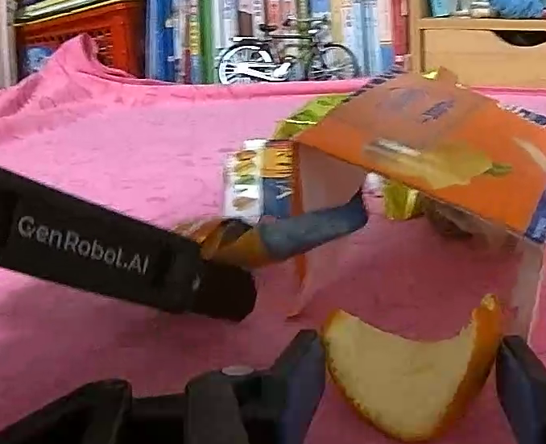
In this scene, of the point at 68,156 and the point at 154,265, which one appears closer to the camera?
the point at 154,265

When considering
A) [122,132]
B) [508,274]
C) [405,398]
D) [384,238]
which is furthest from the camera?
[122,132]

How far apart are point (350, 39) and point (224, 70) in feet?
0.554

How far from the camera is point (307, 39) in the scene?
74.7 cm

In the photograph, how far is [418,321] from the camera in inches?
8.70

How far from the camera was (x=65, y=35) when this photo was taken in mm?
809

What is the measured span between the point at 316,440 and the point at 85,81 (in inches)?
27.30

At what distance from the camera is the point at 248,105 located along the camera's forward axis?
641mm

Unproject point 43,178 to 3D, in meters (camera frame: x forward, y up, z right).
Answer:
(0.465, 0.033, -0.190)

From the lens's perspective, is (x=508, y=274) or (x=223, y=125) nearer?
(x=508, y=274)

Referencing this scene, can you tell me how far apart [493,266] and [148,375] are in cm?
15.3

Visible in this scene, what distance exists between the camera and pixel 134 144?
53.4cm

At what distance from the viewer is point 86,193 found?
1.360 feet

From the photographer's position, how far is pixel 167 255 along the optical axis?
0.464 feet

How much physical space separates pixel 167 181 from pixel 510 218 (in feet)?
0.964

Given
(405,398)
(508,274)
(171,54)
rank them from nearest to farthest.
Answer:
(405,398), (508,274), (171,54)

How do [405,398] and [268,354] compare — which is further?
[268,354]

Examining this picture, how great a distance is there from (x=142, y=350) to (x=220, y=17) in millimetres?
628

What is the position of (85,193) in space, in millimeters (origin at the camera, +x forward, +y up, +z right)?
(415, 19, -135)

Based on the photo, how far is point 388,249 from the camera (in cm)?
28.3

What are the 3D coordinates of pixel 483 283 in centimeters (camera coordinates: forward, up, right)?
(24.0, -2.6, 8.7)

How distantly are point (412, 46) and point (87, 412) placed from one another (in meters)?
0.663

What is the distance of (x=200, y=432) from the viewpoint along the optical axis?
0.077 m
